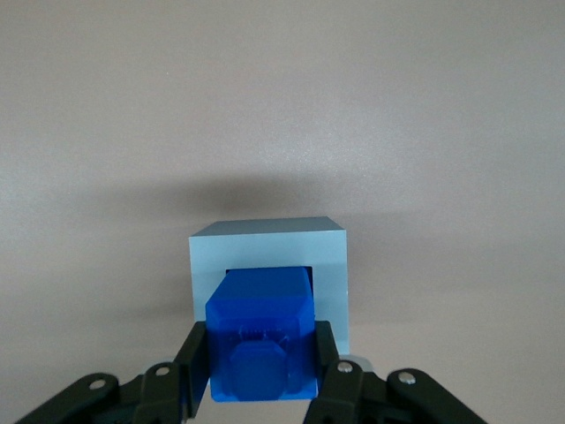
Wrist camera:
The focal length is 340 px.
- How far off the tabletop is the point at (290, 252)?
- 76 millimeters
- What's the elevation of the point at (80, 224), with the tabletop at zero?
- 0 millimeters
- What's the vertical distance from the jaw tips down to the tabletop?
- 121 millimeters
